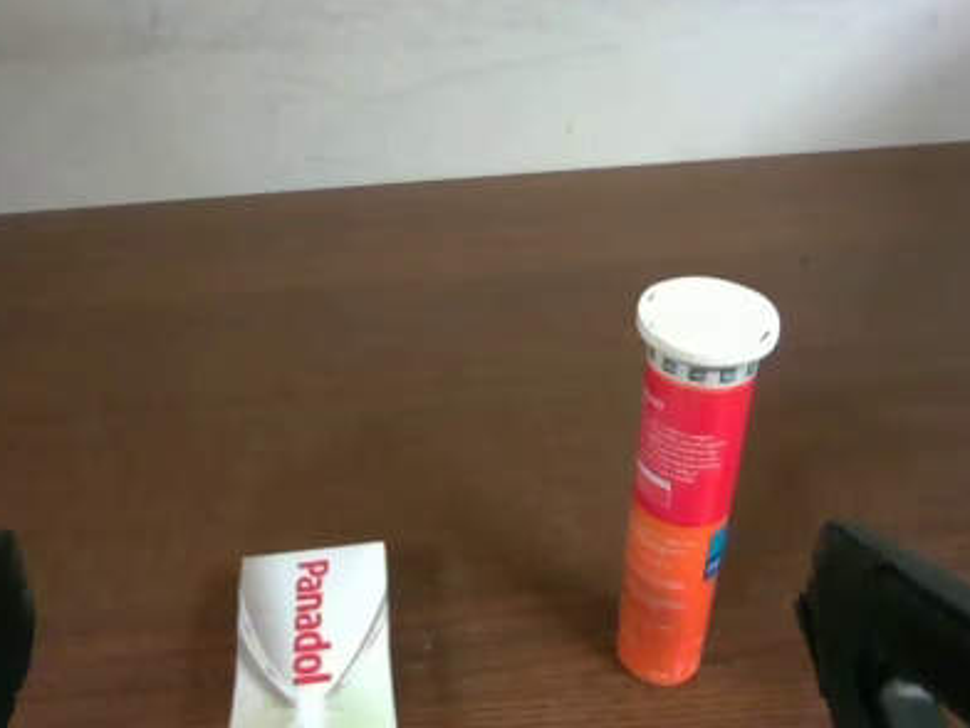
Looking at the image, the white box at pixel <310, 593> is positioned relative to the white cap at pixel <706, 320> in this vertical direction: down.
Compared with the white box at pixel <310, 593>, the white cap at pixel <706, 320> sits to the right in the photo.
